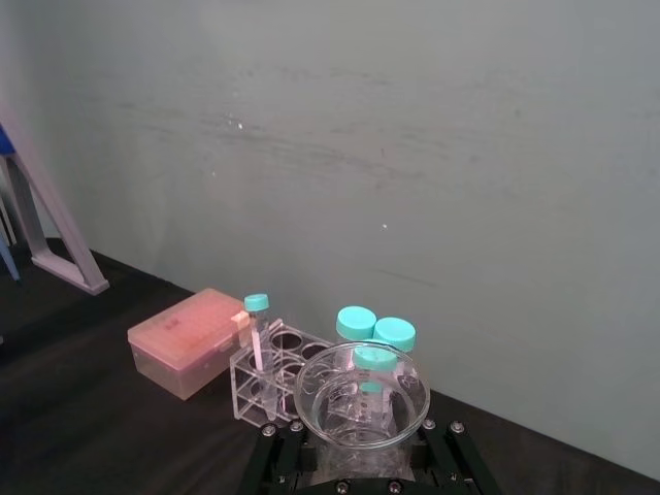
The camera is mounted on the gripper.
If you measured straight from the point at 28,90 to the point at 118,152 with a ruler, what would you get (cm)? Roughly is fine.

38cm

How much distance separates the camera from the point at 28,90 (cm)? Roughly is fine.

114cm

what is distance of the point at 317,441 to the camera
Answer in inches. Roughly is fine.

5in

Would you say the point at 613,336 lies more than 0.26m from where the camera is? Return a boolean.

true

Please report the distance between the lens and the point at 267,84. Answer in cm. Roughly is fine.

73cm

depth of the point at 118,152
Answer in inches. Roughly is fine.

41in

